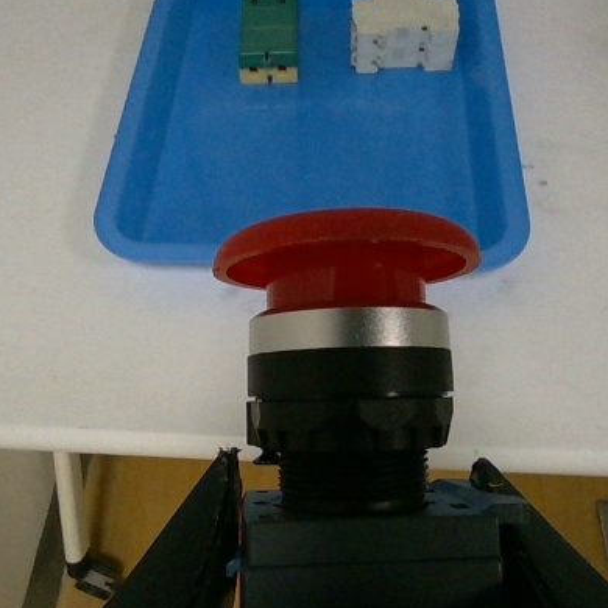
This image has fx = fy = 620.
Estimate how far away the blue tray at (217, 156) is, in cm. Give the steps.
Physical size: about 26.4 cm
Opposite edges: (127, 100), (510, 105)
Size in pixels = sqrt((510 - 127)^2 + (105 - 100)^2) = 383 px
Depth = focal length * physical size / size in pixels = 620 * 26.4 / 383 = 42.7 cm
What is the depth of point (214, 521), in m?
0.079
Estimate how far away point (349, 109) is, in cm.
47.1
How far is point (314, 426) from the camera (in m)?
0.078
